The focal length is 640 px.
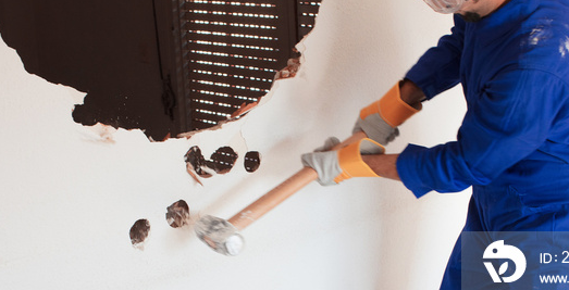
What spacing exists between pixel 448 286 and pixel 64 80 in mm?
1196

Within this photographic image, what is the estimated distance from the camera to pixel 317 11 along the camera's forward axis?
1622 mm

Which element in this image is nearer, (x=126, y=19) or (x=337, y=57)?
(x=126, y=19)

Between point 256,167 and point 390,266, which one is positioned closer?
point 256,167

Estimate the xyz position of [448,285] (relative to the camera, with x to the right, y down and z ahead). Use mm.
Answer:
(474, 405, 1833)

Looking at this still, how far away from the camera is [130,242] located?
1435 millimetres

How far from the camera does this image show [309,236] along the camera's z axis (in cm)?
178

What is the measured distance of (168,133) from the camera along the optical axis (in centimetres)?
143

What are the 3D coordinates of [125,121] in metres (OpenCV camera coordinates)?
(-0.34, -0.05, 1.37)

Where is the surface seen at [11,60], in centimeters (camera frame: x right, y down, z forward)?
(-50, -16, 118)

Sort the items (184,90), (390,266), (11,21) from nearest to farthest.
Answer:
1. (11,21)
2. (184,90)
3. (390,266)

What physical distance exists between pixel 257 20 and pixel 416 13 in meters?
0.60

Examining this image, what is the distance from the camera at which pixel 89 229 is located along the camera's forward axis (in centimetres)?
137

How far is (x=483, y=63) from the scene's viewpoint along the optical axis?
1529mm

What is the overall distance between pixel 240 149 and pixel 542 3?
782mm

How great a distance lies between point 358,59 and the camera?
178 centimetres

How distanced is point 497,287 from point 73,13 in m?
1.28

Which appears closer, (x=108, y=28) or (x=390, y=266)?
(x=108, y=28)

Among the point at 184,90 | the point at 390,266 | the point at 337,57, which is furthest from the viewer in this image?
the point at 390,266

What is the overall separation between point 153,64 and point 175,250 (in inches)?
17.5

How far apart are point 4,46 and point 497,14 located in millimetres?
1060

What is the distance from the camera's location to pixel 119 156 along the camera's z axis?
138cm

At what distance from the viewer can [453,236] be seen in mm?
2228
